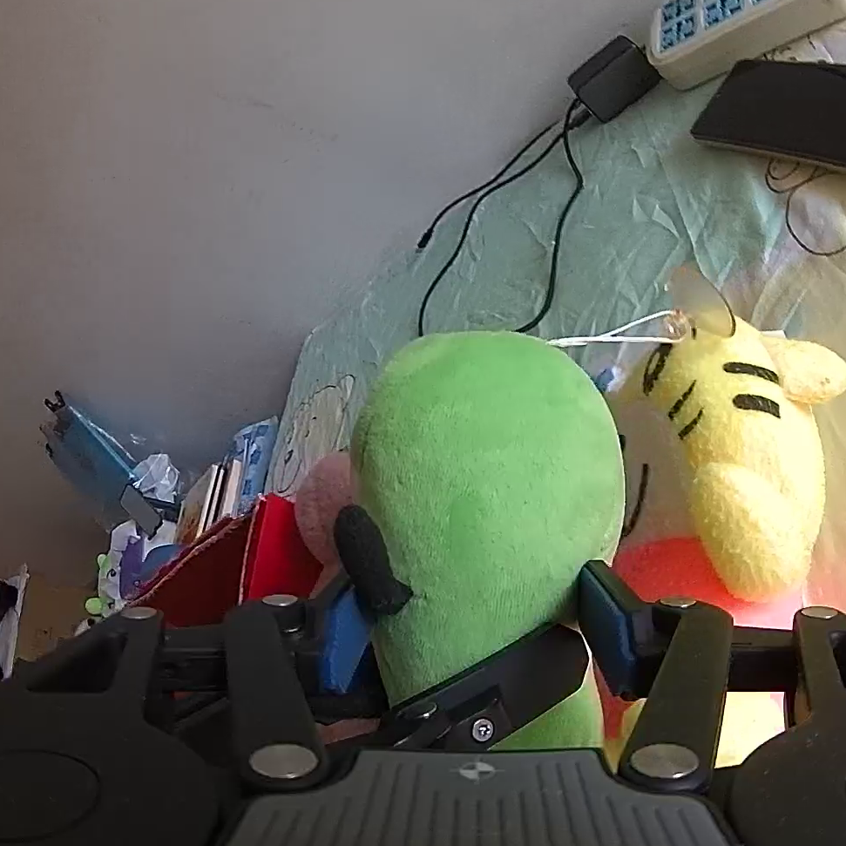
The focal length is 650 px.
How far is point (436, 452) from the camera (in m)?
0.129
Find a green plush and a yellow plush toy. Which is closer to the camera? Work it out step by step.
Green plush: at (484, 443), depth ≈ 13.0 cm
Yellow plush toy: at (736, 396), depth ≈ 18.7 cm
Compare the depths: 13.0 < 18.7
Closer to the camera: green plush
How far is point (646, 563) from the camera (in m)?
0.202
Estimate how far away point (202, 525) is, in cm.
77.8
